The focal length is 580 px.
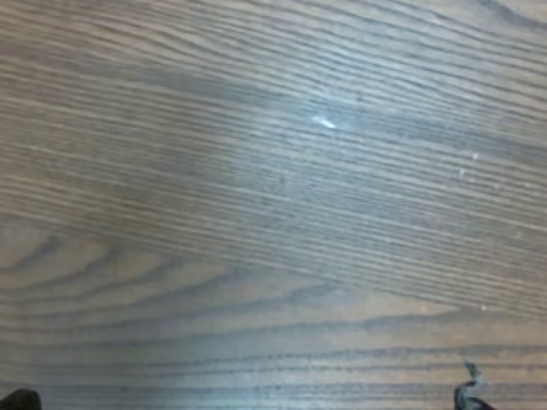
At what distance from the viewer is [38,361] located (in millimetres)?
290

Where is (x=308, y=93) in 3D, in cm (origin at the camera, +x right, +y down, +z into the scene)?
(1.7, -5.6, 29.2)

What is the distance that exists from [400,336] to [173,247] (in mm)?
128

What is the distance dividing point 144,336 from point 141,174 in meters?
0.08

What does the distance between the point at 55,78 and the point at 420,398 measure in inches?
9.86

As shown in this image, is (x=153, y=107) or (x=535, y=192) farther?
(x=535, y=192)

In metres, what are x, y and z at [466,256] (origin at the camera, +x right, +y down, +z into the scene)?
(0.101, 0.027, 0.305)

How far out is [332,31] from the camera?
291mm

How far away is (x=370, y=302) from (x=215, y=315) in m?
0.08

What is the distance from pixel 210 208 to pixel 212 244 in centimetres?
1.8

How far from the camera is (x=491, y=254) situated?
306mm

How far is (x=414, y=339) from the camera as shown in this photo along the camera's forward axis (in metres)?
0.31

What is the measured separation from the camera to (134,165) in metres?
0.29

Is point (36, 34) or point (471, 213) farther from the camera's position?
point (471, 213)

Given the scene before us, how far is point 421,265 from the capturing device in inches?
11.96

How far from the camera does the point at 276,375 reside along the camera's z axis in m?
0.30

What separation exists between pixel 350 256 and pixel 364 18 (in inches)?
4.72

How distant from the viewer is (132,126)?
285 mm

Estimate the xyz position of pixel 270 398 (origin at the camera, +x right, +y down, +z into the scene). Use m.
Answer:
(-0.002, 0.102, 0.302)

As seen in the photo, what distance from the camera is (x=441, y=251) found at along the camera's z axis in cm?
30.4

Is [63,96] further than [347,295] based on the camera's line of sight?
No
